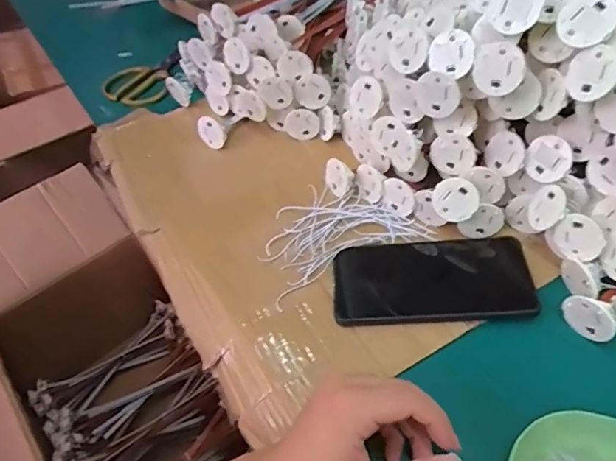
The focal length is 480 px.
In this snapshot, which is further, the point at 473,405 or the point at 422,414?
the point at 473,405

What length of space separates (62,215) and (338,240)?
3.157 ft

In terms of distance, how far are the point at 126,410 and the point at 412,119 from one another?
967 millimetres

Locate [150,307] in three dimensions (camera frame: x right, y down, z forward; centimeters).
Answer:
(-40.3, 19.7, 123.8)

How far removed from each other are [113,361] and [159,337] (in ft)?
0.40

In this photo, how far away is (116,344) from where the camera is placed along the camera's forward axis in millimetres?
1244

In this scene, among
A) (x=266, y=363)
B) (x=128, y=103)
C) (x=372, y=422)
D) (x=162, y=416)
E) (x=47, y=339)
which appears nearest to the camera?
(x=372, y=422)

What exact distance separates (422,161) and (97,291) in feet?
3.04

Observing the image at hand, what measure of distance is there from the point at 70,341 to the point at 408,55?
3.593ft

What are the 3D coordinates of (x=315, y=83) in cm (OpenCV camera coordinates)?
(0.8, -16.1, 52.6)

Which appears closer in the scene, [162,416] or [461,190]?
[461,190]

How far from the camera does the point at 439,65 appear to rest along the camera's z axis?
39.9 centimetres

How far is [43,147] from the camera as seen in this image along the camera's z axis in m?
1.52

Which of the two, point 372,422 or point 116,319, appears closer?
point 372,422

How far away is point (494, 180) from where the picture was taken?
413mm

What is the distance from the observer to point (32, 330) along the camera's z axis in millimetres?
1108

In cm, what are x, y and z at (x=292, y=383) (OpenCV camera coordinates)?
(-1.2, 11.8, 37.2)

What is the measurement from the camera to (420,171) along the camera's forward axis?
47.1 centimetres

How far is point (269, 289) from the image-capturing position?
43.4cm

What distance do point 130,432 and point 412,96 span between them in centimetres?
92.8

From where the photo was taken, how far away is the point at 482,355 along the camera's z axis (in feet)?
1.33

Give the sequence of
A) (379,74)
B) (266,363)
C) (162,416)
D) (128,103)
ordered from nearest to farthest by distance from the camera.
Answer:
(266,363) < (379,74) < (128,103) < (162,416)

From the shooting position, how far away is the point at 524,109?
390 millimetres
